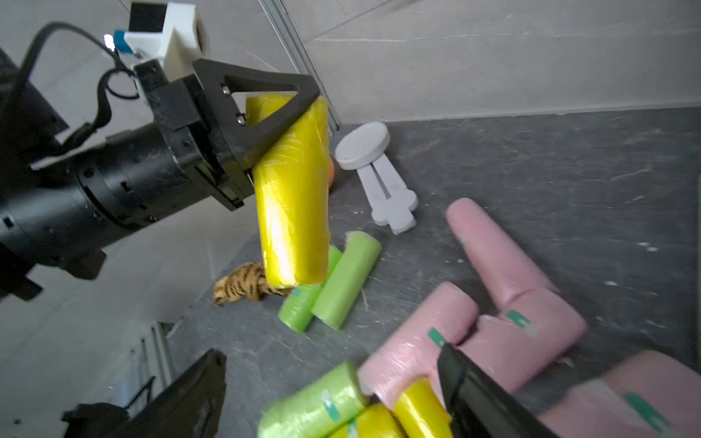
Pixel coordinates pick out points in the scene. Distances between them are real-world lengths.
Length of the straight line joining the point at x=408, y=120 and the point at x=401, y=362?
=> 53.3cm
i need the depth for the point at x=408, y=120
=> 61.8cm
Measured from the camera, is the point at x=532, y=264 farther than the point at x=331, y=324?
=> nope
